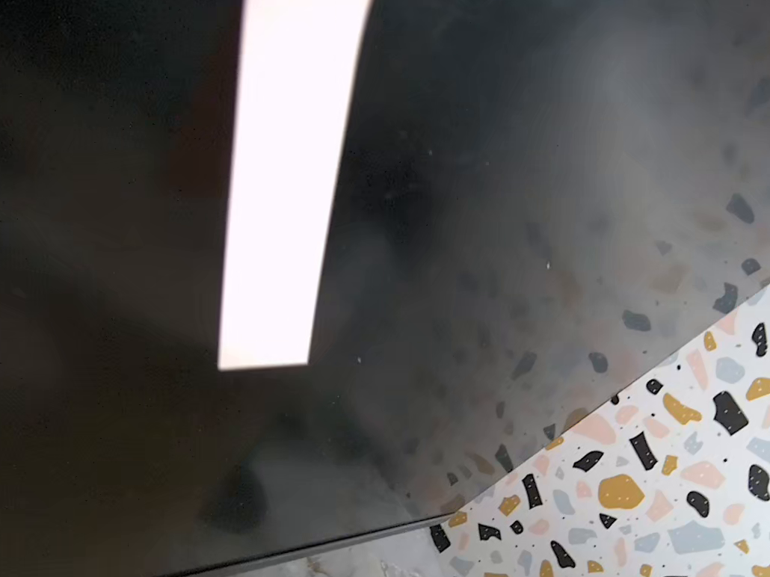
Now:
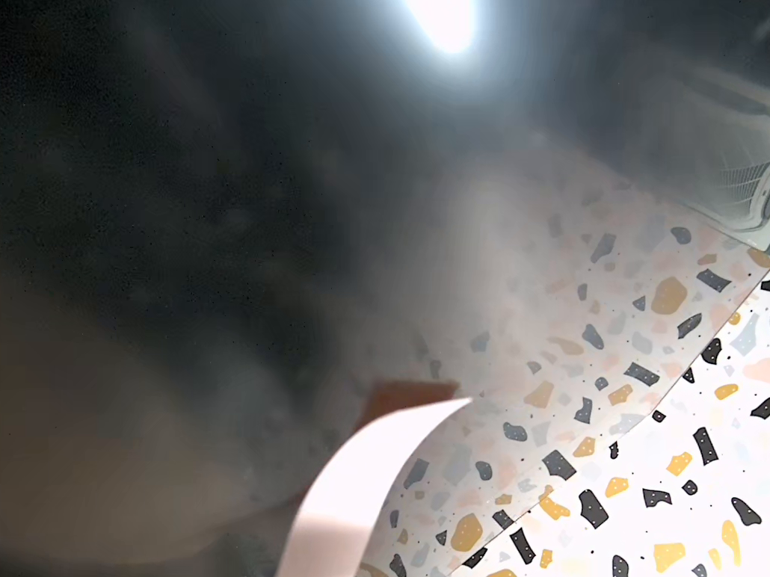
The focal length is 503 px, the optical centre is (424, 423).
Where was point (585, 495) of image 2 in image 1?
[721, 398]
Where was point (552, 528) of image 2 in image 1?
[678, 432]
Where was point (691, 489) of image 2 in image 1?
out of view
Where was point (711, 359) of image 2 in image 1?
out of view
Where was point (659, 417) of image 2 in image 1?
out of view
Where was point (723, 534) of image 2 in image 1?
out of view
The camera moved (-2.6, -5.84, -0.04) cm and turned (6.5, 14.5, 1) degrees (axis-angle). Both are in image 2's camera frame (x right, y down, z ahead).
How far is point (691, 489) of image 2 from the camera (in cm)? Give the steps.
Match in image 1: out of view, so can't triangulate
Estimated depth: about 73.8 cm
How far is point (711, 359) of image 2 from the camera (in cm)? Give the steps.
Match in image 1: out of view, so can't triangulate
Estimated depth: about 74.2 cm
